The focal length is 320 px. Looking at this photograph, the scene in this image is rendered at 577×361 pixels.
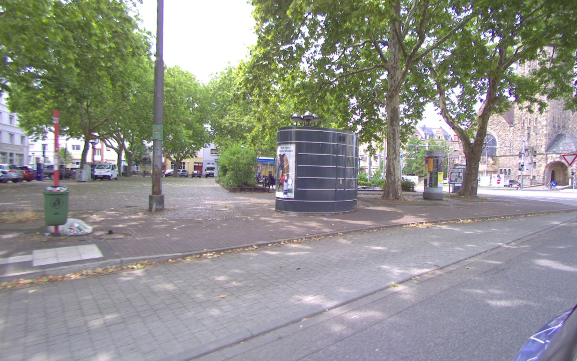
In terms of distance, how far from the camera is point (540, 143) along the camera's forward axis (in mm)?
65188

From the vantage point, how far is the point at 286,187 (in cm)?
1037

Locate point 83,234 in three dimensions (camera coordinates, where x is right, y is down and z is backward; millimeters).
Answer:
(-4203, 1056, -6450)

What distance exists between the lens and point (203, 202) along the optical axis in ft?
41.2

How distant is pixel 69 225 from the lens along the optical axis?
21.5 feet

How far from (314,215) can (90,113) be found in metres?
37.4

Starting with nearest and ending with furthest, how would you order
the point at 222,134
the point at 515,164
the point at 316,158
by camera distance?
the point at 316,158, the point at 222,134, the point at 515,164

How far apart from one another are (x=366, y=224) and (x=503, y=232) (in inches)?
154

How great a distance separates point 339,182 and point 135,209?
6655 mm

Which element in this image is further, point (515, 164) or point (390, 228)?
point (515, 164)

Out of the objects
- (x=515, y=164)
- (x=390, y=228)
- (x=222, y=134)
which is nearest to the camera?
(x=390, y=228)

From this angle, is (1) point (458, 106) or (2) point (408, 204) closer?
(2) point (408, 204)

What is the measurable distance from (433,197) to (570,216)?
6183mm

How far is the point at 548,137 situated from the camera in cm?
6375

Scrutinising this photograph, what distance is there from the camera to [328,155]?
1033cm

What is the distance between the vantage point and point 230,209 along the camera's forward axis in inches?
432

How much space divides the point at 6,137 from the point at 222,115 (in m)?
35.3

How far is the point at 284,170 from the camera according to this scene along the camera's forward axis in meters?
10.4

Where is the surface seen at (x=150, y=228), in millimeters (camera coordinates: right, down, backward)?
(-3228, 1073, -7366)

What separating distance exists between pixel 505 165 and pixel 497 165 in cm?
161

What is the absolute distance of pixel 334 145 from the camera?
10.4 meters

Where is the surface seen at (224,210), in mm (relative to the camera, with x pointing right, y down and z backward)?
(-2157, 967, -10705)

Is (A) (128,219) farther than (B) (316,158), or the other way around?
(B) (316,158)
